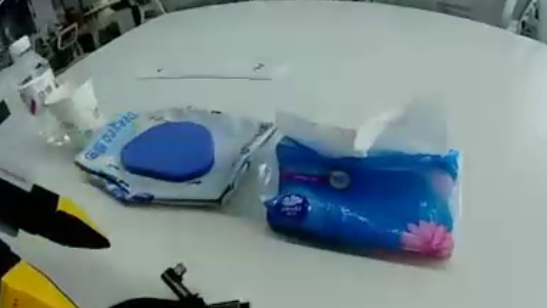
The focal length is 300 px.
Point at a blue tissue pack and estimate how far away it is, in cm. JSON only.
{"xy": [381, 201], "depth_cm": 19.9}
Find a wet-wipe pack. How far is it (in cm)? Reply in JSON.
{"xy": [181, 155], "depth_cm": 28.5}
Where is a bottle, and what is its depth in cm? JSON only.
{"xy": [37, 83], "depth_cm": 30.5}
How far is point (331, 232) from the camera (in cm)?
20.3
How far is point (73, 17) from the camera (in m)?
3.16
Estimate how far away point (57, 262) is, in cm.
22.9
